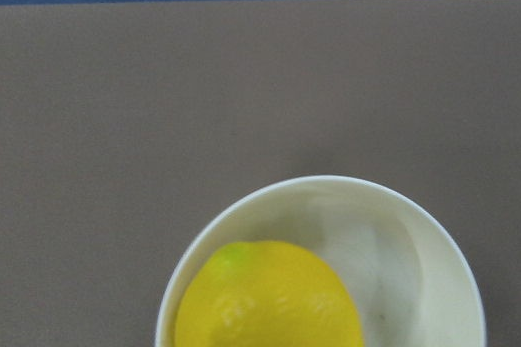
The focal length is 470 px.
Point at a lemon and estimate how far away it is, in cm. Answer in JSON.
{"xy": [267, 292], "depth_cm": 16.7}
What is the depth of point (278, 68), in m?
0.229
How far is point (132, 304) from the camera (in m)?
0.215
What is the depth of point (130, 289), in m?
0.215
